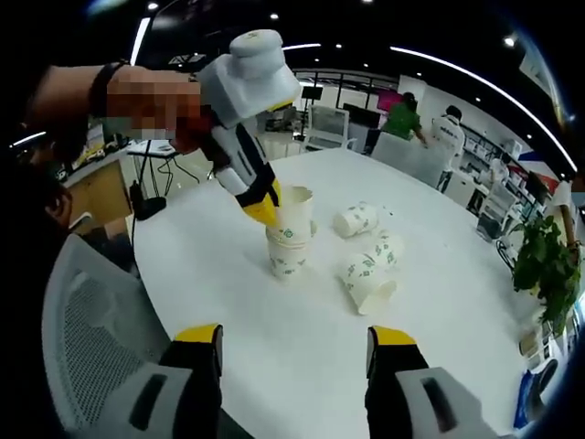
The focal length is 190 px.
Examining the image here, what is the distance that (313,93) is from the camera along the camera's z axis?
3191mm

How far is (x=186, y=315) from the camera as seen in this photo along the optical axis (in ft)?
0.775

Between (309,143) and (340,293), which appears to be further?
(309,143)

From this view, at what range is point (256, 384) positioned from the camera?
0.179 metres

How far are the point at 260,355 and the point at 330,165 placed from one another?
76.7 cm

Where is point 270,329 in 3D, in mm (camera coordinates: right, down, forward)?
(-32, 132, 243)

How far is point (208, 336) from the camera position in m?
0.087

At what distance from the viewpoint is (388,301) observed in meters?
0.294

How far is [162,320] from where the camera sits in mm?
220

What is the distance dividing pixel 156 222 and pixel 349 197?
555 mm

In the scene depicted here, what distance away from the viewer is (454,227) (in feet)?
1.802

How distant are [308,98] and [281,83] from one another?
418.8 cm

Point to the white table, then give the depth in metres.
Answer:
(228, 302), 0.268 metres

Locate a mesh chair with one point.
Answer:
[91, 347]

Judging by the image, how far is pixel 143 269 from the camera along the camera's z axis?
0.928 ft

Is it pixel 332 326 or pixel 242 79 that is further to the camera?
pixel 332 326

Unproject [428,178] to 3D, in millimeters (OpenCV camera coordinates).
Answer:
(754, -311, 849)

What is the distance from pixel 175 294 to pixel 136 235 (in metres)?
0.225

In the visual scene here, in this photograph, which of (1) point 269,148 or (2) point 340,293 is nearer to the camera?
(2) point 340,293
